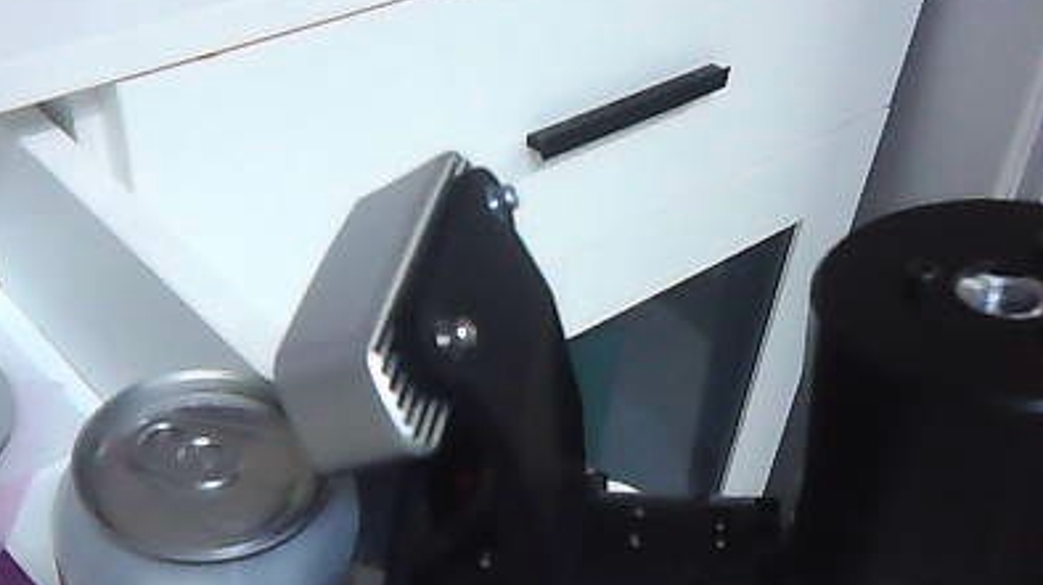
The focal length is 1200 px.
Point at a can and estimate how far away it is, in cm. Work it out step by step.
Location: (205, 546)
Endpoints: (56, 522), (356, 522)
Apparent span = 356 - 56 = 300 px
Actual span ≈ 6.3 cm
Depth = focal length × actual span / apparent span = 1200 × 6.3 / 300 = 25.2 cm
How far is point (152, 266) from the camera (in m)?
0.427
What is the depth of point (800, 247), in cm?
93.2
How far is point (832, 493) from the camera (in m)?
0.219
